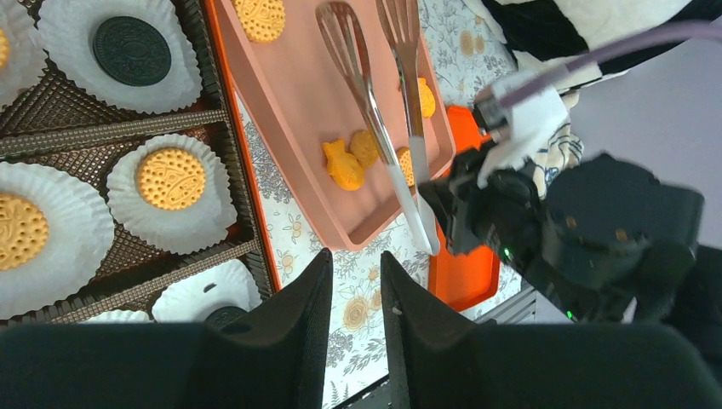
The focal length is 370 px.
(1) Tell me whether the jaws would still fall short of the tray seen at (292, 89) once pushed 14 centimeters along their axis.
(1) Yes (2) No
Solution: (1) Yes
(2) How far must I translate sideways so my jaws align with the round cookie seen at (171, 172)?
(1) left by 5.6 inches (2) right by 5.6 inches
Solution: (1) left by 5.6 inches
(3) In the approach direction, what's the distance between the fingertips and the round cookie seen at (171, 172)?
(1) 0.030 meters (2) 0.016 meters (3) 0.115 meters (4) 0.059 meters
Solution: (3) 0.115 meters
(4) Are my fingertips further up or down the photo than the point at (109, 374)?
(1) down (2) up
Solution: (2) up
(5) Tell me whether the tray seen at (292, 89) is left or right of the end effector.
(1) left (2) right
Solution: (1) left
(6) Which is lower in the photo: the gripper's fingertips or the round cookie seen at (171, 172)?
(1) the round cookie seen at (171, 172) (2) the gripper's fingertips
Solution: (2) the gripper's fingertips
